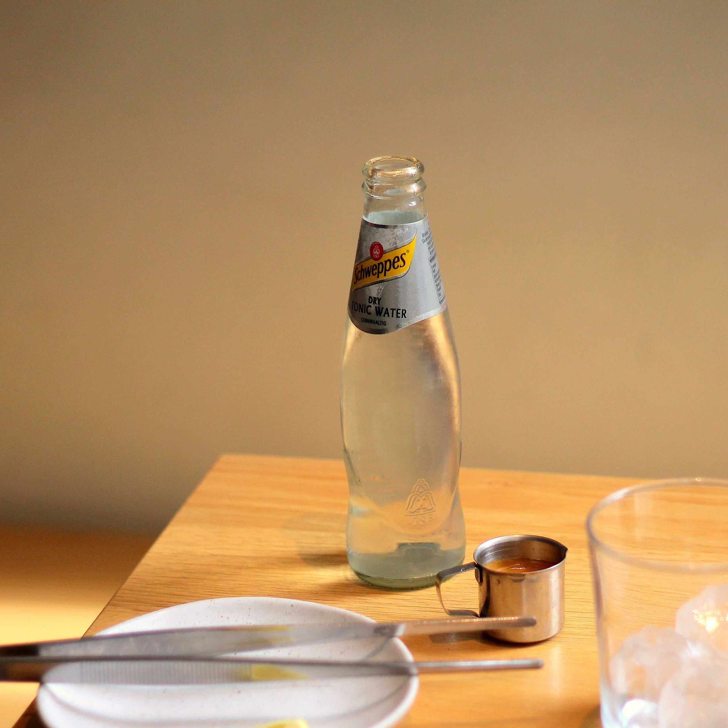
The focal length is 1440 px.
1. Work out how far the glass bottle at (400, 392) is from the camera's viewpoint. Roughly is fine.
65cm
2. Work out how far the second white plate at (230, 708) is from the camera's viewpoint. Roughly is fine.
54cm
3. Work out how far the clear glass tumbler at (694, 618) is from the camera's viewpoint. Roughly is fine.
51cm
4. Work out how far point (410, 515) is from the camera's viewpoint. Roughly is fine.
67cm
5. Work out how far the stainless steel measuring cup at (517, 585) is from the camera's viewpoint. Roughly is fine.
60cm
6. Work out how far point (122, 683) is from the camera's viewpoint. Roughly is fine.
55cm
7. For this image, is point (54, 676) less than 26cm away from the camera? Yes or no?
No
